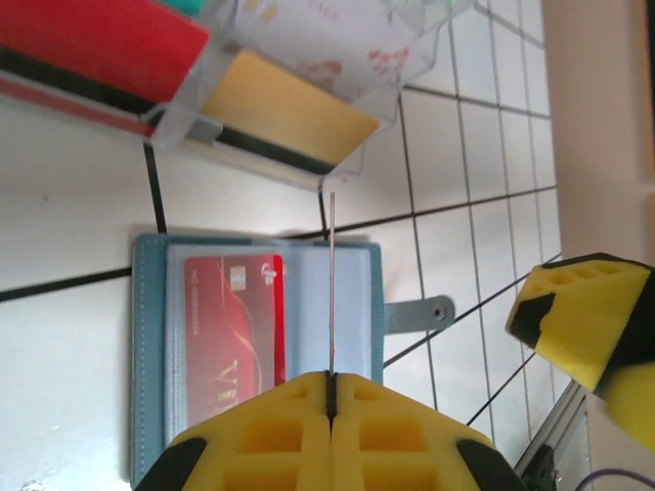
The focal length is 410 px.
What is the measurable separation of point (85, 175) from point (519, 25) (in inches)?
21.45

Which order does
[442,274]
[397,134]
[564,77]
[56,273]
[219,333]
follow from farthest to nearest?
1. [564,77]
2. [442,274]
3. [397,134]
4. [219,333]
5. [56,273]

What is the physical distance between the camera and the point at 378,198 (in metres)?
0.28

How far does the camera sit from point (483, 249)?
40.6 centimetres

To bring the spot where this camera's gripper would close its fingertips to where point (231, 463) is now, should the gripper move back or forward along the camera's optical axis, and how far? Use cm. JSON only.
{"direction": "back", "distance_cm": 3.7}

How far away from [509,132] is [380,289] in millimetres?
314

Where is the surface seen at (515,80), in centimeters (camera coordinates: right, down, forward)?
(23.1, -20.4, 48.8)

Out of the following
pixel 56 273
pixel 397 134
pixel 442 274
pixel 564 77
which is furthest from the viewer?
pixel 564 77

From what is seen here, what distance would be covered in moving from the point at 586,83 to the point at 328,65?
0.59m

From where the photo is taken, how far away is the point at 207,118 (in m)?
0.17

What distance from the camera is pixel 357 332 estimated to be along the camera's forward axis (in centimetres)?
24.7

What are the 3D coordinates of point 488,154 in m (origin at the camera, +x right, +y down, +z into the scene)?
(0.171, -0.097, 0.422)

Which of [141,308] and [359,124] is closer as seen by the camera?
[141,308]

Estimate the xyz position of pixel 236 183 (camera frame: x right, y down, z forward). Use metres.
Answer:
(-0.044, -0.032, 0.203)

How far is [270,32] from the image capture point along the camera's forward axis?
0.527 feet

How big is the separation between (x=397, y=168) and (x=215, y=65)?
180mm

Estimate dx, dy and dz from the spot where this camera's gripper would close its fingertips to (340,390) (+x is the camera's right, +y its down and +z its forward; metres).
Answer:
(0.002, -0.006, -0.013)

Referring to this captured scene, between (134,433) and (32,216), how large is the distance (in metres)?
0.09

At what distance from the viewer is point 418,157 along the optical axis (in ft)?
1.06

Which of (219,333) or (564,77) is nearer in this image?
(219,333)

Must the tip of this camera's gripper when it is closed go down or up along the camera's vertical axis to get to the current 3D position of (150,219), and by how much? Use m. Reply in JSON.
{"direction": "up", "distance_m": 0.046}

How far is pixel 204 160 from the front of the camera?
190 millimetres

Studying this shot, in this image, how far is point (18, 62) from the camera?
5.02 inches

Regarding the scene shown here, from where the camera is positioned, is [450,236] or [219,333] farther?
[450,236]

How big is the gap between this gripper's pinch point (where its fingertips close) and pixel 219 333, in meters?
0.10

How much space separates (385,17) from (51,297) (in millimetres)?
168

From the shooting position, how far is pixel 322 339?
225 millimetres
